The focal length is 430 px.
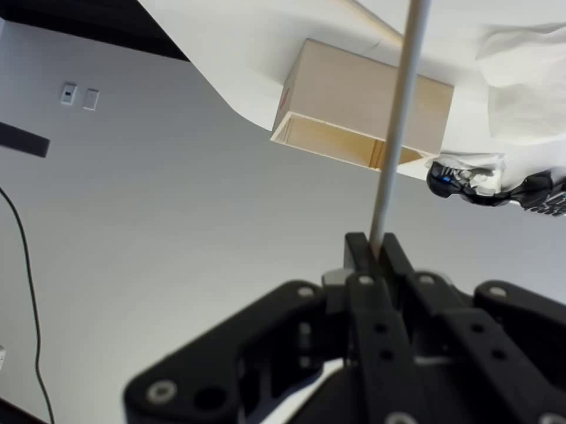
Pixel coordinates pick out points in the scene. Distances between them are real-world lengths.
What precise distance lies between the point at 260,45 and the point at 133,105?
273.6cm

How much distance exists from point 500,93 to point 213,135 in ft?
8.556

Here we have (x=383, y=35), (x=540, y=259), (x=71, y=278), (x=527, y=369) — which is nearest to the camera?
(x=527, y=369)

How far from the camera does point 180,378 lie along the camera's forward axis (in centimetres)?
8.9

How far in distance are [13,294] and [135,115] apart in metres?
1.395

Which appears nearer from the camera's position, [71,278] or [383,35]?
[383,35]

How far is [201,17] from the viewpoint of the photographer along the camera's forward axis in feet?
1.198

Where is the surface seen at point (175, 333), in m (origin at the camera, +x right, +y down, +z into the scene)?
(-0.666, 0.759, 2.705)

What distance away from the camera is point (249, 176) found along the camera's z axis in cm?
278.0

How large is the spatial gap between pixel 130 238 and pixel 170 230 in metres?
0.259

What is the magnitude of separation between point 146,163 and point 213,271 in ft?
2.738

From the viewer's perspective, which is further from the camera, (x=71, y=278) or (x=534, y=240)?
(x=71, y=278)

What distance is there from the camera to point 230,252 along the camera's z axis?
2736 millimetres

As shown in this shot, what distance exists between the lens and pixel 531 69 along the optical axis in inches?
11.29

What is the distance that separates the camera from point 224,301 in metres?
2.706

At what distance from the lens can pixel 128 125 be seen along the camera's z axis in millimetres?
2872

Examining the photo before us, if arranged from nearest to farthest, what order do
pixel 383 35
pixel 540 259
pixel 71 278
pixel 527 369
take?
pixel 527 369
pixel 383 35
pixel 540 259
pixel 71 278

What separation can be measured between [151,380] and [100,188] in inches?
117.47

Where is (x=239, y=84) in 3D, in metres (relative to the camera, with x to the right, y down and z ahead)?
(-0.052, -0.152, 0.516)

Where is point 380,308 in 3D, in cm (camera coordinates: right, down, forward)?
(2.4, 2.4, 10.8)

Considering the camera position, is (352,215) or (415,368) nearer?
(415,368)

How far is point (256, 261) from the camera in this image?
2720mm

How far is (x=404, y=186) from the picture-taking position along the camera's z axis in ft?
8.648
